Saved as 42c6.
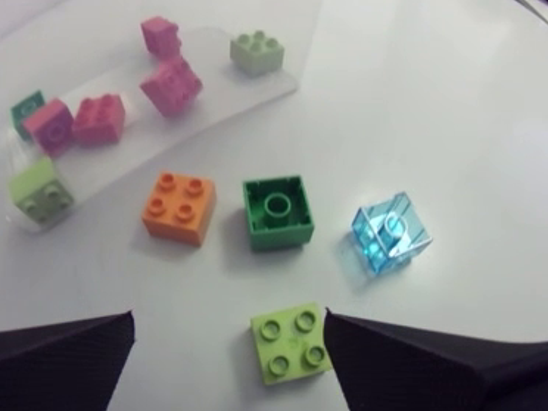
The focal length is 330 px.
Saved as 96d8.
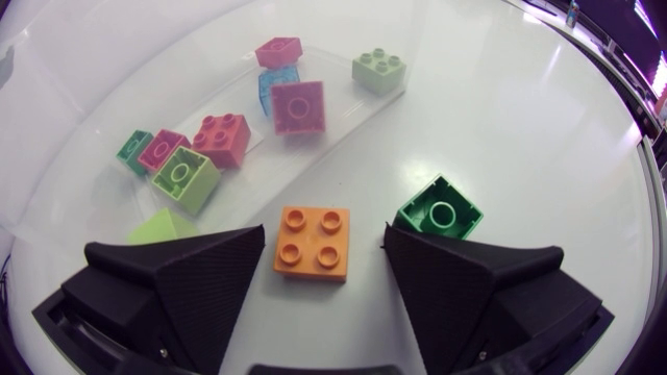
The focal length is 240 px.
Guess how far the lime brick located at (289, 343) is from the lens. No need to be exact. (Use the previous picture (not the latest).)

13 cm

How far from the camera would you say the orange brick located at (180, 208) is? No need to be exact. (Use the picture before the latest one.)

17 cm

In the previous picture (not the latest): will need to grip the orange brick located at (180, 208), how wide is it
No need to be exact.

3 cm

